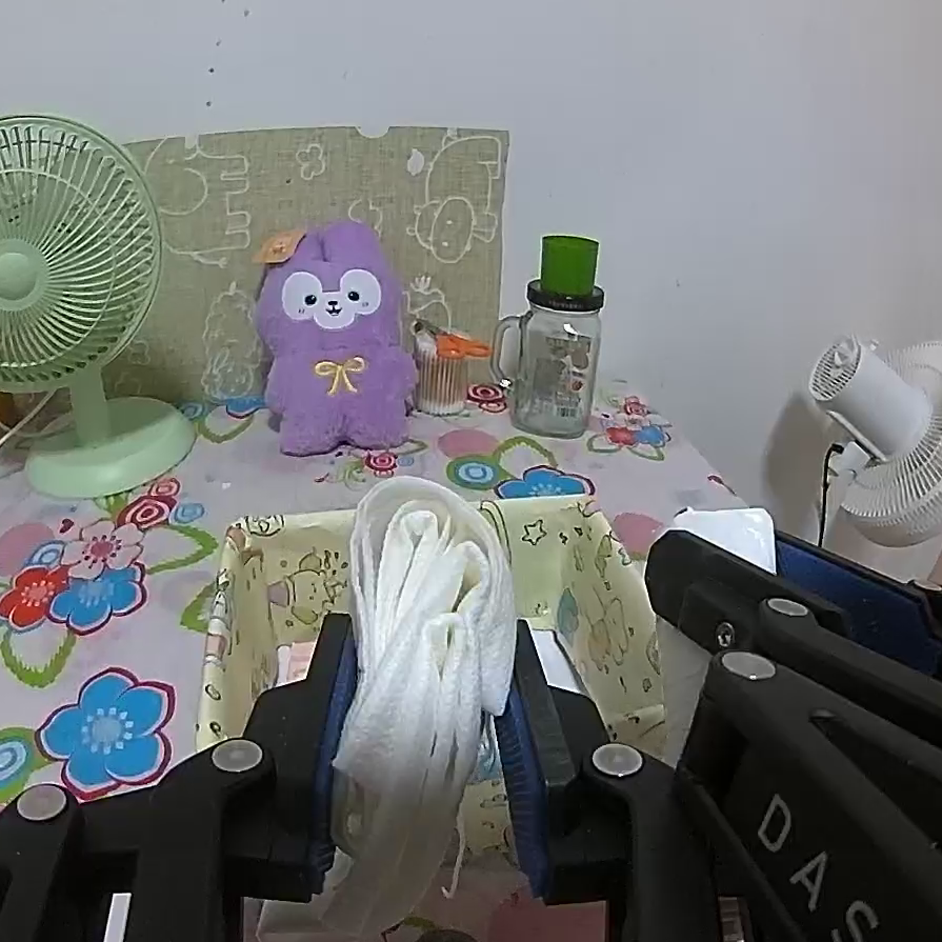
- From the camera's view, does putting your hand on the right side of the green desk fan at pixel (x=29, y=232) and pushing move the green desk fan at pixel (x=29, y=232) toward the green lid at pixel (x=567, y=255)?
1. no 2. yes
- 1
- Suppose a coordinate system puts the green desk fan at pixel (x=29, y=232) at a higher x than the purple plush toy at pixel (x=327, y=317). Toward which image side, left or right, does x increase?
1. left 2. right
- 1
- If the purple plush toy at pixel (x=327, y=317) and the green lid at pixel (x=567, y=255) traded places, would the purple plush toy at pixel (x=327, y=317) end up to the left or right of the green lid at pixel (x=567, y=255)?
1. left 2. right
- 2
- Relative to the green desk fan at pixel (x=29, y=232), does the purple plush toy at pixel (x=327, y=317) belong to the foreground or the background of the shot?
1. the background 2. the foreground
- 1
